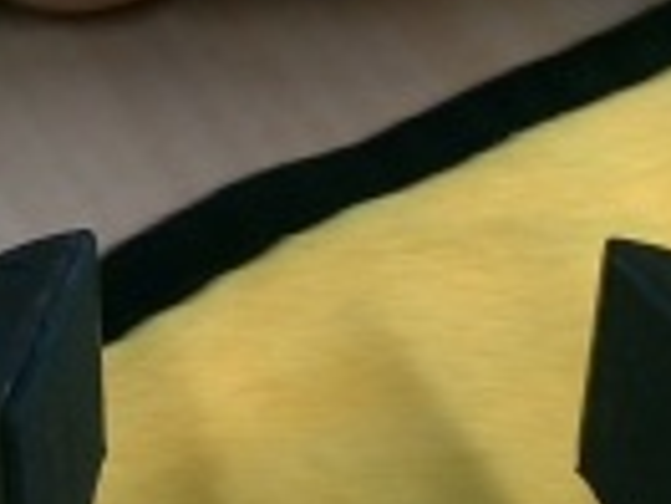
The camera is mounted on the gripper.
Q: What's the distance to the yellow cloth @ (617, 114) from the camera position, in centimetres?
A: 16.6
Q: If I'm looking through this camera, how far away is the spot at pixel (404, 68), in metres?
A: 0.166
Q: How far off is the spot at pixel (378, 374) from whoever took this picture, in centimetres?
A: 14.0
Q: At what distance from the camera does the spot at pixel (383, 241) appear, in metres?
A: 0.150
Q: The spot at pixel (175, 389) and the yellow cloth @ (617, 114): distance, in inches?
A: 3.1
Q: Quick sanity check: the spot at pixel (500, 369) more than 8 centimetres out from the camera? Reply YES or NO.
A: YES
